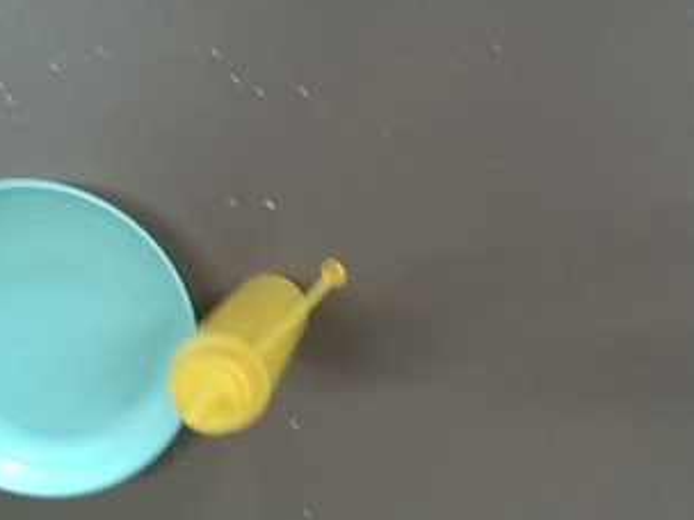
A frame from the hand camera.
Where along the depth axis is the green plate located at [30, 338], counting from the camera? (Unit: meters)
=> ~0.566 meters
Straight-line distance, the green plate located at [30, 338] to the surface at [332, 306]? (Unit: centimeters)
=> ~19.1 centimeters
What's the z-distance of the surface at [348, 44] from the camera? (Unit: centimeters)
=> ~51.8 centimeters
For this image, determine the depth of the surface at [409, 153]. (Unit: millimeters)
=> ~527 millimeters
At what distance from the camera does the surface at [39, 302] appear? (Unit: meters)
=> ~0.561 meters
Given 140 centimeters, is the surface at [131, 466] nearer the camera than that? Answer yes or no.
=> yes
